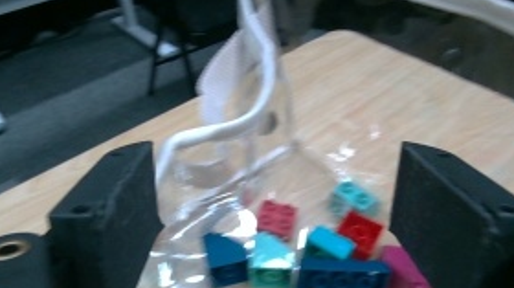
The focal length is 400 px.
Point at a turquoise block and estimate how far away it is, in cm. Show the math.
Pixel: (270, 263)
Endpoints: (271, 235), (271, 287)
Size in the image = 287 − 235 = 52 px
Physical size ≈ 3.9 cm
Distance = focal length × physical size ÷ size in the image = 400 × 3.9 ÷ 52 = 30.0 cm
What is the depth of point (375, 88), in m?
0.488
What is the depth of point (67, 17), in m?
2.007
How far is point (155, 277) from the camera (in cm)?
31.1
